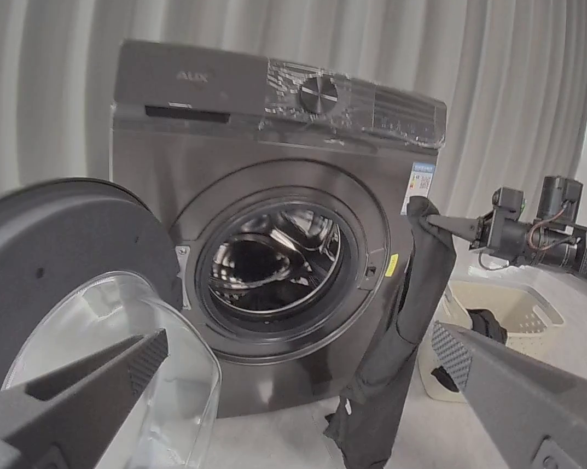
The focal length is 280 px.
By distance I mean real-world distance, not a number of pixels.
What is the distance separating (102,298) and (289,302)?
0.510m

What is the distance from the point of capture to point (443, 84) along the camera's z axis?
0.924m

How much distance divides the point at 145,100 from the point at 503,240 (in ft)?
1.670

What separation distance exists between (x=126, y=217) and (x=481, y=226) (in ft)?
1.411

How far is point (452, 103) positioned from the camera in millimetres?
982

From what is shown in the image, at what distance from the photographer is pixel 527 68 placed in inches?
40.91

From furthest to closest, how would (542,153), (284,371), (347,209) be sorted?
(542,153)
(284,371)
(347,209)

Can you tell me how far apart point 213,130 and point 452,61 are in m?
1.031

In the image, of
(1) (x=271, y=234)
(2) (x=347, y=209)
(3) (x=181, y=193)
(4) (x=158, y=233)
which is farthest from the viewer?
(1) (x=271, y=234)

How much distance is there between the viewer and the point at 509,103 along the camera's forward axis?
108.6cm

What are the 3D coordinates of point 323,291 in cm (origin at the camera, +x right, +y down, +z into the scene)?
(6.9, 13.3, 66.0)

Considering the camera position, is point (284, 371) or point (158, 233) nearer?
point (158, 233)

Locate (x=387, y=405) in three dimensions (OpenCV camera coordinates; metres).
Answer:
(0.169, 0.318, 0.478)

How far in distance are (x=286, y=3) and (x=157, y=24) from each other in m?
0.384

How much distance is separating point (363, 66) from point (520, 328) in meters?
1.060

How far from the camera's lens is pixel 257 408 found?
0.716m

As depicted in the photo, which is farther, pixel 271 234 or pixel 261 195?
pixel 271 234

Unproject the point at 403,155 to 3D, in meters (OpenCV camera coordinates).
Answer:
(0.205, -0.143, 0.493)

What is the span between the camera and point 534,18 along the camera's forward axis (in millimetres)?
922

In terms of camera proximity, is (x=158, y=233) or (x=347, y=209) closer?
(x=158, y=233)

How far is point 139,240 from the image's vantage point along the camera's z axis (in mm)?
282

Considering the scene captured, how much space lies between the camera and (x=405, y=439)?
2.256 ft

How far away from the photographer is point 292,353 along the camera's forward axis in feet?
2.124
